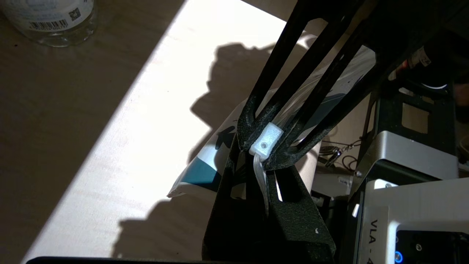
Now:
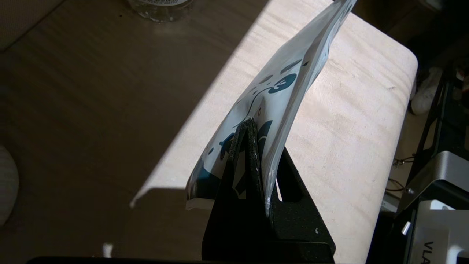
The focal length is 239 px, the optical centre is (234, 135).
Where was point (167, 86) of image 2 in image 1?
[73, 111]
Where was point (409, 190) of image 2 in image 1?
[358, 173]
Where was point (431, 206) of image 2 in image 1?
[375, 186]
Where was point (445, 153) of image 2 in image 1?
[384, 133]
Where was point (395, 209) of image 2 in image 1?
[348, 193]
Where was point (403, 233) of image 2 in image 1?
[354, 215]
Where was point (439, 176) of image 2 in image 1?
[381, 156]
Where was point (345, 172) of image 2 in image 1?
hidden
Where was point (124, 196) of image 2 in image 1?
[29, 230]
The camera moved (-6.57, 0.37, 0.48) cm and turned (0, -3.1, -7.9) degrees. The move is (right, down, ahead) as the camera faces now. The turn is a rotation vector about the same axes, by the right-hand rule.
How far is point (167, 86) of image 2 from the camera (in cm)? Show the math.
In image 1: (73, 111)
Lens distortion: small
Without the rotation = (73, 111) rotated by (0, 3.1, 7.9) degrees = (96, 91)
Parallax in x = 96 − 167 = -71 px
Pixels from centre = 96 − 234 = -138 px
Depth = (focal length × move right − pixels from centre × move ahead) ÷ parallax = (239 × (-6.57) − (-138) × 0.48) ÷ (-71) = (-1570.23 − (-66.24)) ÷ (-71) = -1503.99 ÷ (-71) = 21.2 cm
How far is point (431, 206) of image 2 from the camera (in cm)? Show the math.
In image 1: (375, 186)
Lens distortion: small
Without the rotation = (375, 186) rotated by (0, 3.1, 7.9) degrees = (384, 208)
Parallax in x = 384 − 431 = -47 px
Pixels from centre = 384 − 234 = 150 px
Depth = (focal length × move right − pixels from centre × move ahead) ÷ parallax = (239 × (-6.57) − 150 × 0.48) ÷ (-47) = (-1570.23 − 72) ÷ (-47) = -1642.23 ÷ (-47) = 34.9 cm
